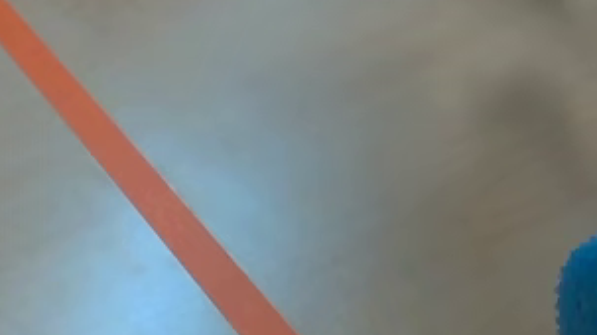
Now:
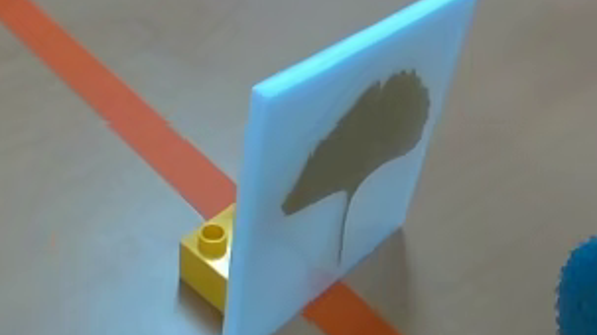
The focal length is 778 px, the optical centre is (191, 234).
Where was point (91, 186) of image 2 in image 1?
[9, 122]
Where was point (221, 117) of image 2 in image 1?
[119, 75]
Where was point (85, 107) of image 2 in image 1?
[14, 62]
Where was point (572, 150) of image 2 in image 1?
[390, 116]
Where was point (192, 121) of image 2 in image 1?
[95, 77]
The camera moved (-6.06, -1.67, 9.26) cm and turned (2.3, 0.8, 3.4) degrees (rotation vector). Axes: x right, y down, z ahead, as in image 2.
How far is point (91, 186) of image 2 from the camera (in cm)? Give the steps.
Same point in image 1: (9, 122)
Lens distortion: small
Corrected for the turn = (9, 122) rotated by (-2.3, -0.8, -3.4) degrees = (-7, 165)
Parallax in x = -7 - 91 = -98 px
Pixels from centre = -7 - 191 = -198 px
Depth = (focal length * move right - pixels from centre * move ahead) / parallax = (778 * (-6.06) - (-198) * 9.26) / (-98) = (-4714.68 - (-1833.48)) / (-98) = -2881.2 / (-98) = 29.4 cm
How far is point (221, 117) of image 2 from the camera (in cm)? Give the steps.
Same point in image 1: (119, 75)
Lens distortion: small
Corrected for the turn = (119, 75) rotated by (-2.3, -0.8, -3.4) degrees = (100, 112)
Parallax in x = 100 - 221 = -121 px
Pixels from centre = 100 - 191 = -91 px
Depth = (focal length * move right - pixels from centre * move ahead) / parallax = (778 * (-6.06) - (-91) * 9.26) / (-121) = (-4714.68 - (-842.66)) / (-121) = -3872.02 / (-121) = 32.0 cm
